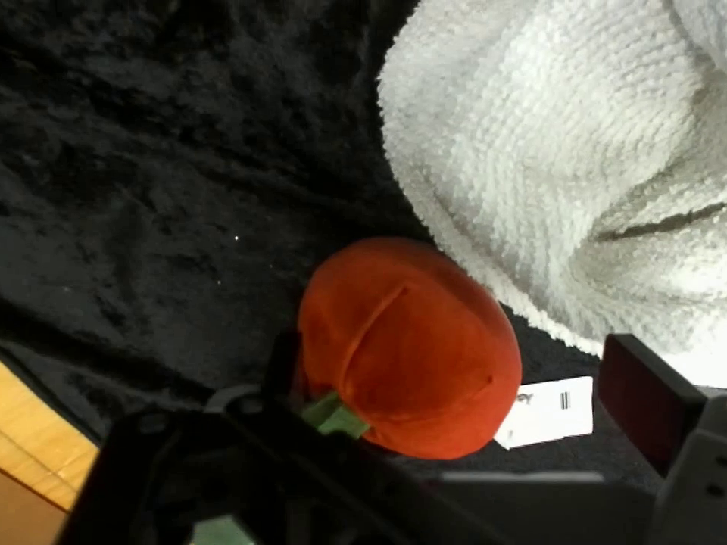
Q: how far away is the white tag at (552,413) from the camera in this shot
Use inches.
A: 10.2
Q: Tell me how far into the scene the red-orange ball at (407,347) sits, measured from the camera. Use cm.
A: 17.3
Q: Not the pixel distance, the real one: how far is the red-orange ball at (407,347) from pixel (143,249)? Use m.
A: 0.115
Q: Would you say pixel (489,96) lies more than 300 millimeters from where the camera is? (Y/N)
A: N
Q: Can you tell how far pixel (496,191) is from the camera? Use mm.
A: 161
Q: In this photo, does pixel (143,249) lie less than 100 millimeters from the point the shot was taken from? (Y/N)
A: N
